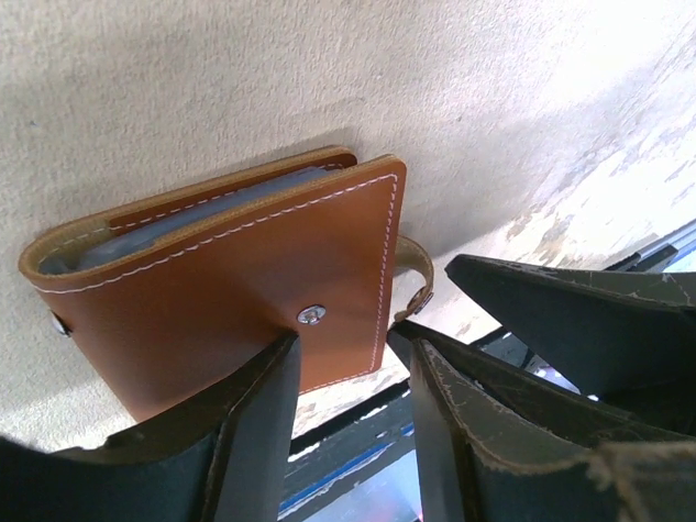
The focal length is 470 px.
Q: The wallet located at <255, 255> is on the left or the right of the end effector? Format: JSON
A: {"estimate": "left"}
